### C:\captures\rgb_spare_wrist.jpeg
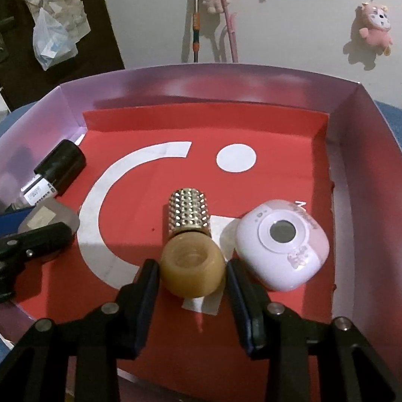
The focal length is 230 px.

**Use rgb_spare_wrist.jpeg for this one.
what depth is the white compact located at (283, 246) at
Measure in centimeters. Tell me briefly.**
Maybe 10.6 centimeters.

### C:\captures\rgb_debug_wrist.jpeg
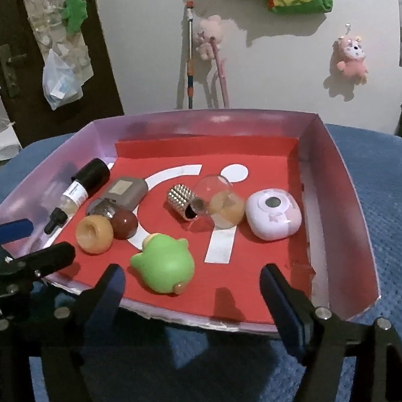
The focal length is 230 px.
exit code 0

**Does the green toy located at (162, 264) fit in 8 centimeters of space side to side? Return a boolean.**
True

